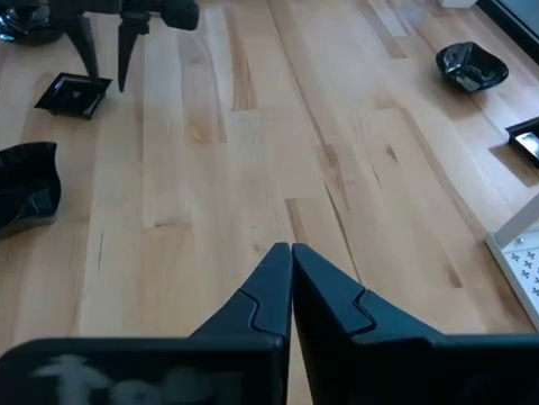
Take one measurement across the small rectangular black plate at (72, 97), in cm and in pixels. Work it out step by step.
True span ≈ 6.5 cm
Opposite edges: (46, 91), (101, 99)
Span in pixels = √((101 − 46)² + (99 − 91)²) = 56 px
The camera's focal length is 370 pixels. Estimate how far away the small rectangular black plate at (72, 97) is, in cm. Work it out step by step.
Distance = focal length × true span / span in pixels = 370 × 6.5 / 56 = 42.9 cm
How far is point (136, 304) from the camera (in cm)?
28.3
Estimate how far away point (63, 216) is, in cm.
32.5
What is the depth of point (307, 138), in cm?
39.7
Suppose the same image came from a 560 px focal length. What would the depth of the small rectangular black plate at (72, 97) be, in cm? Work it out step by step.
Distance = focal length × true span / span in pixels = 560 × 6.5 / 56 = 65.0 cm
